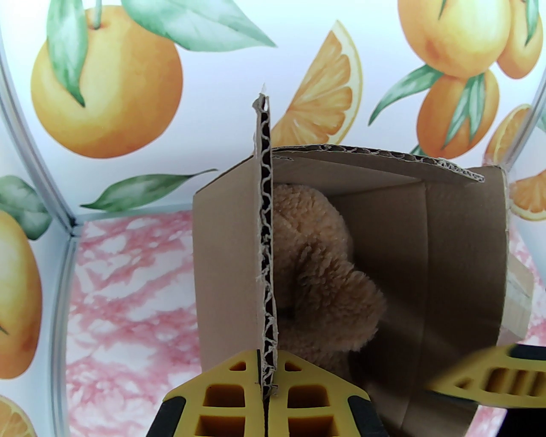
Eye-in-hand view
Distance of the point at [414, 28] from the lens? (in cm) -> 33.8 cm.
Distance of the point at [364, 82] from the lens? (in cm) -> 42.4 cm.
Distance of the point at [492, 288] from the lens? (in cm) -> 12.8 cm.
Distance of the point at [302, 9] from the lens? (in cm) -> 31.6 cm.
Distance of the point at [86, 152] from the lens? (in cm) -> 43.6 cm.
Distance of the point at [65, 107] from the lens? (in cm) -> 35.6 cm.
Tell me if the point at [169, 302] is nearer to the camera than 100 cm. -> Yes.
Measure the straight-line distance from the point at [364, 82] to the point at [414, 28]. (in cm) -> 14.3 cm.
